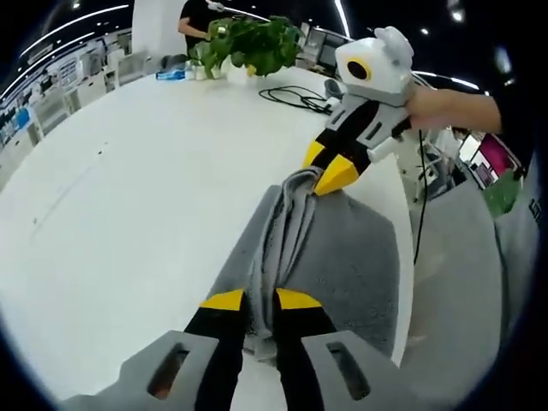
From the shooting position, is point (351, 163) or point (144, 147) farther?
point (144, 147)

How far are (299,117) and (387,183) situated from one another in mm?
273

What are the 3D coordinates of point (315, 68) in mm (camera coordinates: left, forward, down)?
(-1630, 4688, -4747)

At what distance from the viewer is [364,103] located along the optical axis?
16.4cm

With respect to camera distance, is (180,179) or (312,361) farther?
(180,179)

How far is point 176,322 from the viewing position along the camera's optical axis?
0.125 metres

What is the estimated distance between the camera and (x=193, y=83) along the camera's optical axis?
0.514m

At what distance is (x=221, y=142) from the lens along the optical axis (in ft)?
0.960

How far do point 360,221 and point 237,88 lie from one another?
0.574 meters

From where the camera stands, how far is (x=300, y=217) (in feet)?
0.482

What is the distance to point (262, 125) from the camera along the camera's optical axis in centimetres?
35.8

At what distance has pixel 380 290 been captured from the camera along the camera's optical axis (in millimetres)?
120

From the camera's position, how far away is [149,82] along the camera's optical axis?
0.523m

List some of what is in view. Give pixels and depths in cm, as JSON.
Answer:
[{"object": "table", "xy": [128, 189], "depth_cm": 19.8}, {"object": "grey towel", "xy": [342, 257], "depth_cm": 13.8}]

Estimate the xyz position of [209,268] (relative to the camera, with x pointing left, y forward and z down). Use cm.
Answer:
(5.7, 16.6, 5.9)

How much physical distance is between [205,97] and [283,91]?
0.301 m

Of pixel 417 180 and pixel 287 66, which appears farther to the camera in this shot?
pixel 417 180

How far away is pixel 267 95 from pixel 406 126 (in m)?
0.480
